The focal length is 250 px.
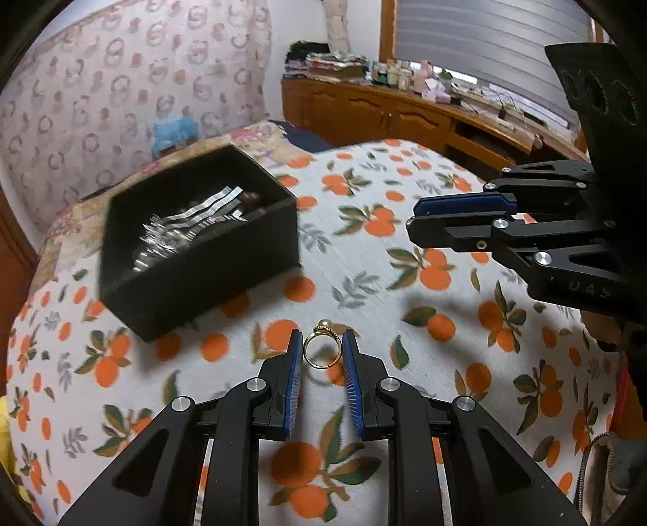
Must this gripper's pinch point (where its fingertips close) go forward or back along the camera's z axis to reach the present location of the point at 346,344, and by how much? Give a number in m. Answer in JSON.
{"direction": "back", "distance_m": 0.022}

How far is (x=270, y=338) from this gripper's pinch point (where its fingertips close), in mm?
34

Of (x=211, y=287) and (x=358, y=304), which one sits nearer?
(x=211, y=287)

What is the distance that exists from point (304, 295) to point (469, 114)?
1.371m

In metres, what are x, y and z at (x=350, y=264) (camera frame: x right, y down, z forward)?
(0.020, -0.008, 0.182)

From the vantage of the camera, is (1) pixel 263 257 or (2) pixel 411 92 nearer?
(1) pixel 263 257

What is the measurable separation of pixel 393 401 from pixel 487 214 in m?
0.093

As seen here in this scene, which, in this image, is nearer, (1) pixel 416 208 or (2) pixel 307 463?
(2) pixel 307 463

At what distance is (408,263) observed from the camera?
184 mm

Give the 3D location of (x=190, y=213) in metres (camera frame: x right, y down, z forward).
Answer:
(-0.114, -0.053, 0.189)

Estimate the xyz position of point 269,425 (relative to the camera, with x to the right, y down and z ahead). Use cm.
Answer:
(-1.6, 4.6, 6.5)

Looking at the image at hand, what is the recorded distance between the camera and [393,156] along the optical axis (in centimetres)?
31.0

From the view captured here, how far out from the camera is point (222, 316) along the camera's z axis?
15.2 centimetres

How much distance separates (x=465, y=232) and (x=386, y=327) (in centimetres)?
7.6

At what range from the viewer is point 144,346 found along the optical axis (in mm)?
132

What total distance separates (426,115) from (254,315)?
133.1 centimetres

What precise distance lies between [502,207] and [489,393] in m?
0.112

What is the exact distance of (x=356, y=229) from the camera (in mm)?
207

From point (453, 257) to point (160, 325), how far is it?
0.227m

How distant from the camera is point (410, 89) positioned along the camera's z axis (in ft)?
3.975

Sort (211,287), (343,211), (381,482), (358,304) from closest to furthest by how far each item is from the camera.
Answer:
(381,482) < (211,287) < (358,304) < (343,211)

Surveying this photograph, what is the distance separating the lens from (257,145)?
1053 millimetres

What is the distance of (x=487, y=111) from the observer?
0.982 m

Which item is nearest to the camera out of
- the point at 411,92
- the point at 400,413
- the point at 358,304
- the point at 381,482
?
the point at 400,413

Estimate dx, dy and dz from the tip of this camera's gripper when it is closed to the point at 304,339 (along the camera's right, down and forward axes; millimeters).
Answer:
(-11, 3, 14)

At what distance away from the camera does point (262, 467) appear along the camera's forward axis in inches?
3.78

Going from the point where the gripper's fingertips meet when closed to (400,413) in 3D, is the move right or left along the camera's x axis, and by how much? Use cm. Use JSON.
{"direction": "right", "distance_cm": 2.3}
